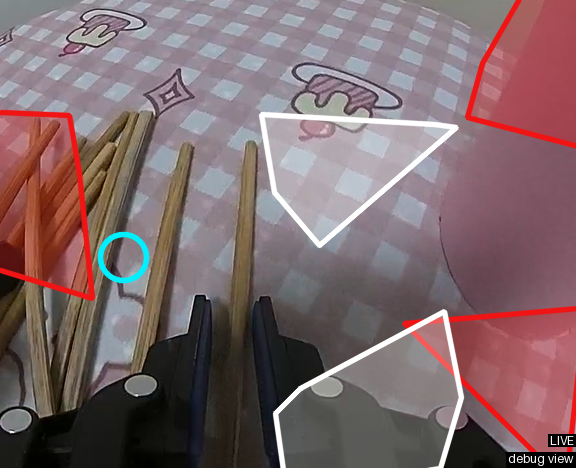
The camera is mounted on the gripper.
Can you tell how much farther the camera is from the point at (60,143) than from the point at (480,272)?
approx. 0.035 m

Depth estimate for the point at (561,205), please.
approx. 0.085 m

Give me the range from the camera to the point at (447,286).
approx. 0.138 m

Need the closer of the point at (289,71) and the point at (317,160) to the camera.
the point at (317,160)

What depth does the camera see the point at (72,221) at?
approx. 0.138 m

